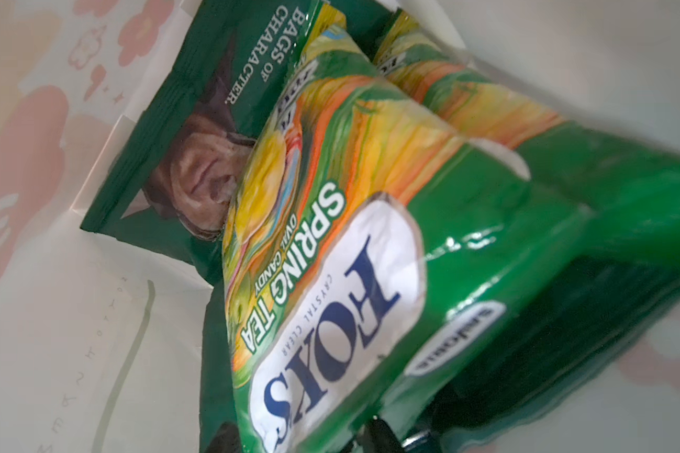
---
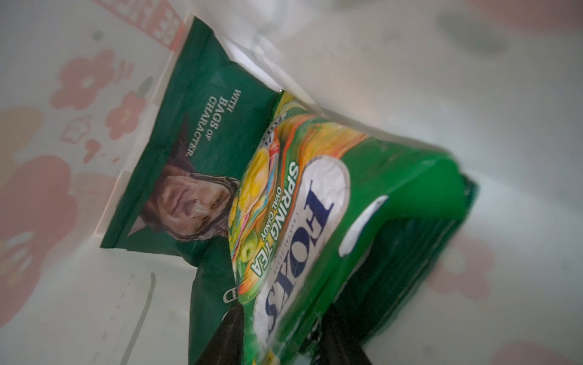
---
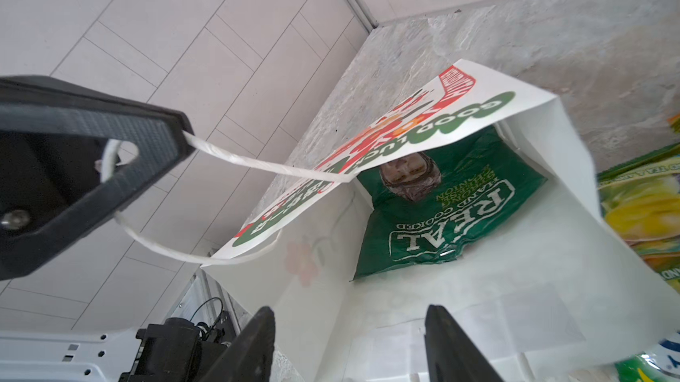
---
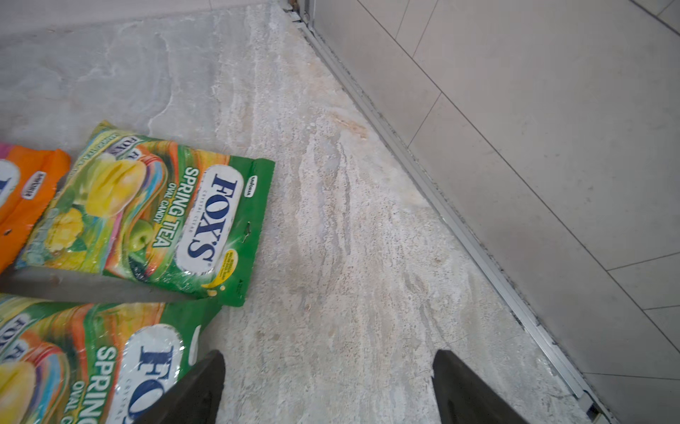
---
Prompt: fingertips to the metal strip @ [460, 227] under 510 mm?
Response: Yep.

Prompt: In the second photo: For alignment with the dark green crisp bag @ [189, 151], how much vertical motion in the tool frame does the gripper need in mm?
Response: up: 46

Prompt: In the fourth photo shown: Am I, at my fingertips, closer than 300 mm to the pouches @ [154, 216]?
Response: Yep.

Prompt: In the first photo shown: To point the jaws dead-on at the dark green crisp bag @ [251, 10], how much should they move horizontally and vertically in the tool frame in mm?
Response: left: 20, up: 101

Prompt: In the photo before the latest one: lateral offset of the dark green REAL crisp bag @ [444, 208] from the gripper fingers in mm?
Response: right: 113

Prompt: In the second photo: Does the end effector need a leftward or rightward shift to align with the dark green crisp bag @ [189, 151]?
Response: left

